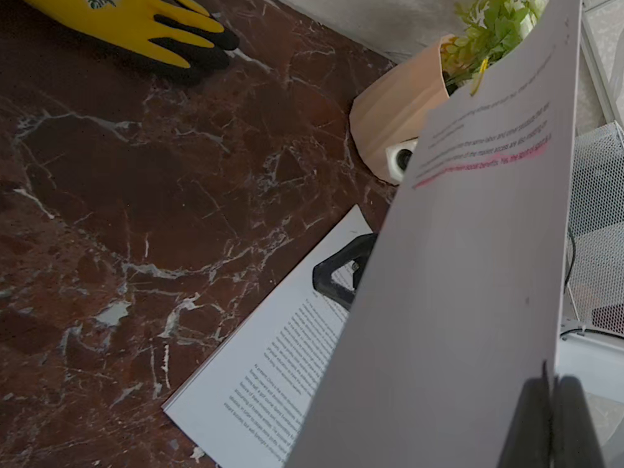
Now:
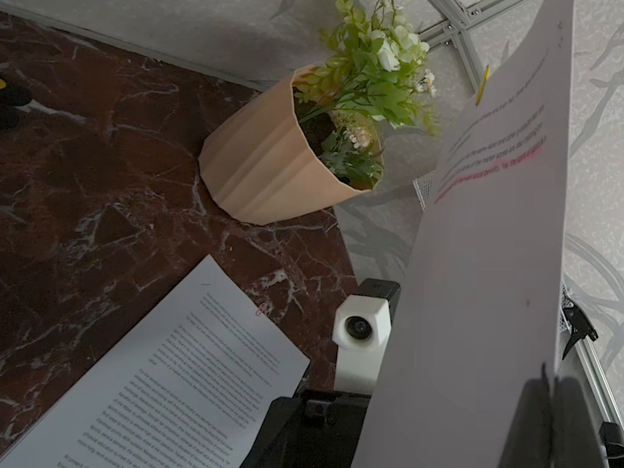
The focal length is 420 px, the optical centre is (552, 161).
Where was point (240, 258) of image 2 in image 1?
[378, 213]
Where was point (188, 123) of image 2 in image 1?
[341, 83]
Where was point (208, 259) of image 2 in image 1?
[355, 209]
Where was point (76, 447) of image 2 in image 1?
[262, 359]
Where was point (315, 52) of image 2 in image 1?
[443, 27]
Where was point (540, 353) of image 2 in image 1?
on the gripper
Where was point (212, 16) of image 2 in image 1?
out of view
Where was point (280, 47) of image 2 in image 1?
[415, 20]
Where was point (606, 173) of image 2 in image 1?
out of view
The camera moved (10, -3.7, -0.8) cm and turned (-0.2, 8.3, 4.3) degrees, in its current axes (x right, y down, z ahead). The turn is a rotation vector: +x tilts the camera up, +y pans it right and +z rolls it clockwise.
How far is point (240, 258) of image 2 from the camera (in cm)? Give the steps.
In image 1: (378, 213)
Lens distortion: small
With the camera's turn undone = (378, 213) rotated by (0.2, -8.3, -4.3) degrees = (307, 232)
Shift in x = 307 - 240 = 67 px
Pixels from centre = 307 - 552 = -245 px
Depth = (focal length * move right - pixels from centre * move ahead) / shift = (420 * 10 - (-245) * (-0.8)) / 67 = (4200 - 196) / 67 = 4004 / 67 = 59.8 cm
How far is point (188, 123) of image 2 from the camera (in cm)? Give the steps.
In image 1: (341, 83)
Lens distortion: small
With the camera's turn undone = (341, 83) rotated by (0.2, -8.3, -4.3) degrees = (252, 94)
Shift in x = 252 - 188 = 64 px
Pixels from centre = 252 - 552 = -300 px
Depth = (focal length * move right - pixels from centre * move ahead) / shift = (420 * 10 - (-300) * (-0.8)) / 64 = (4200 - 240) / 64 = 3960 / 64 = 61.9 cm
